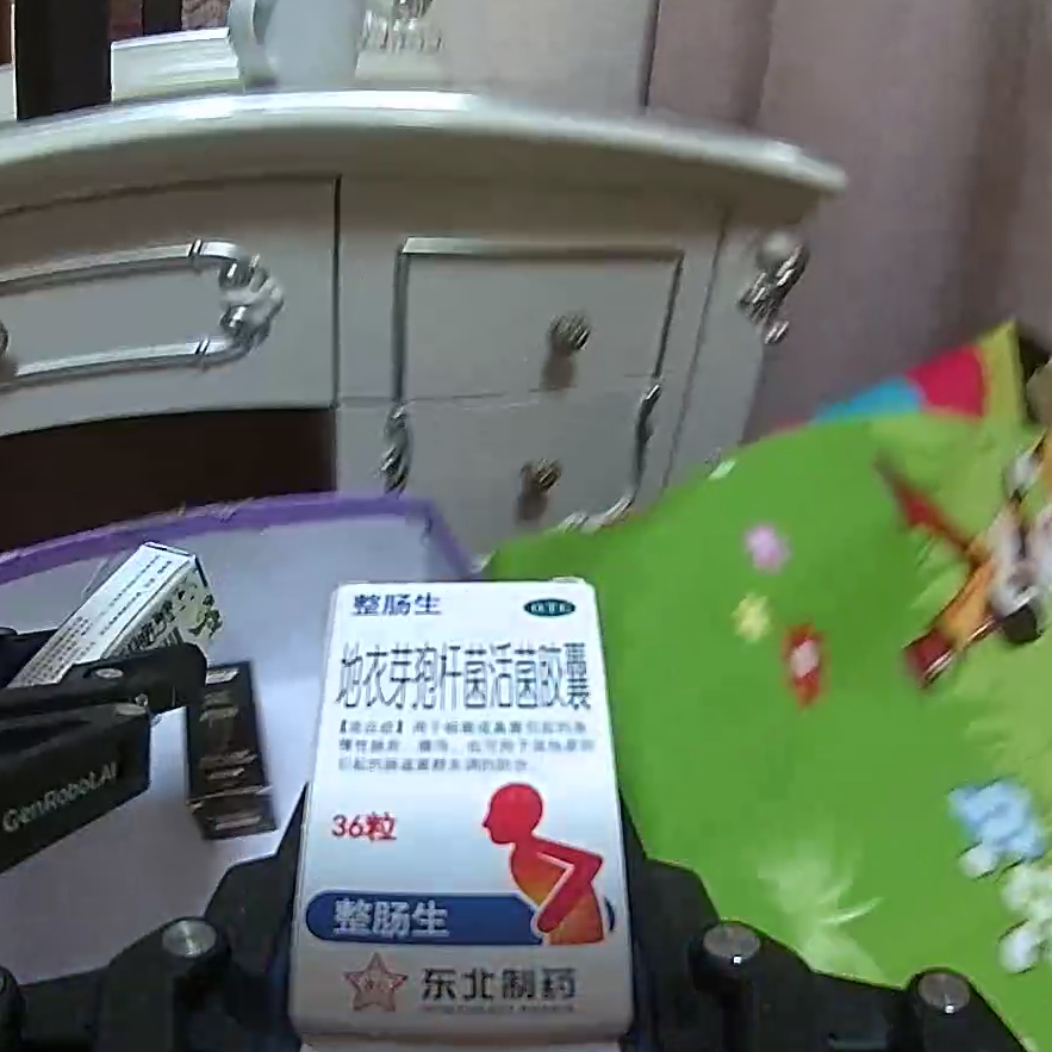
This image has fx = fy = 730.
On screen, must the white mug move down or up to reach the white dresser?
A) up
B) down
B)
To reach the white carton at (462, 854) in this image, which way should the white dresser go vertically?
A) up
B) down
B)
With respect to the white dresser at (528, 311), what is the relative position of the bright green cartoon-printed cloth at (932, 698) along the camera's left/right, up/down and forward/back axes?
A) left: 17.0 cm, then down: 23.2 cm, then back: 16.0 cm
B) right: 17.0 cm, then up: 23.2 cm, then back: 16.0 cm
C) right: 17.0 cm, then down: 23.2 cm, then back: 16.0 cm
D) left: 17.0 cm, then up: 23.2 cm, then back: 16.0 cm
C)
Compared with 3 cm, is the white carton at (462, 854) narrower?
A) Yes
B) No
B)
To get the white mug to the horizontal middle of the wrist-camera image, which way does it need to be moved sideways?
A) left
B) right
B)
Looking at the white dresser, would the white carton at (462, 854) have to come closer to the camera or go farther from it to end up there?
A) farther
B) closer
A)
So to get the white mug to the white carton at (462, 854), are we moving it closer to the camera or farther from the camera?
A) closer
B) farther
A)
